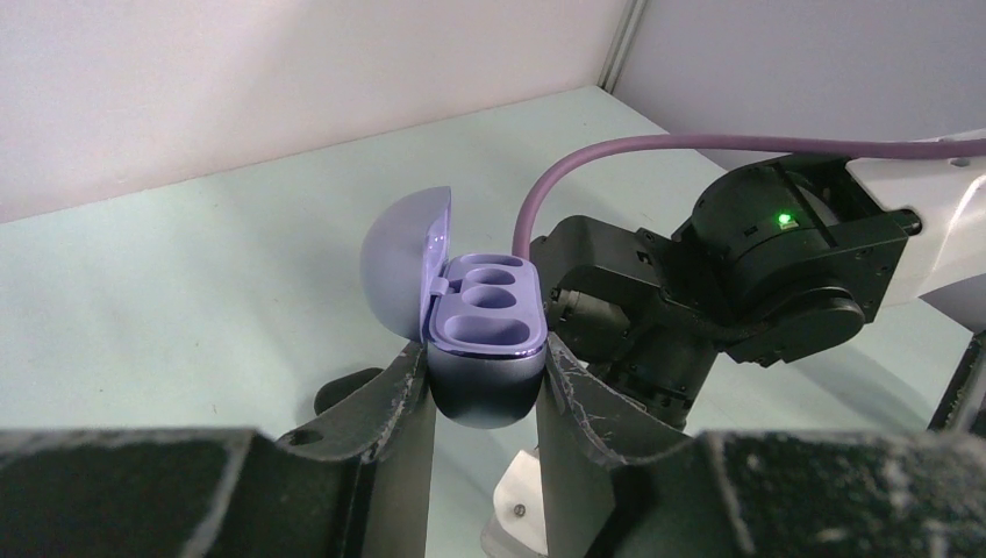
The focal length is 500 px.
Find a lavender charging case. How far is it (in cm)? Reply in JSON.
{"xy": [461, 305], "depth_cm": 11.6}
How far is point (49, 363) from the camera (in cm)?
39.1
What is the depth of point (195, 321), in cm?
44.3
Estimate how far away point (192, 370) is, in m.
0.411
